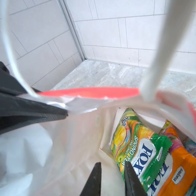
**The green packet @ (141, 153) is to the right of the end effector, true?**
yes

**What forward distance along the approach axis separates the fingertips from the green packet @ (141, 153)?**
75mm

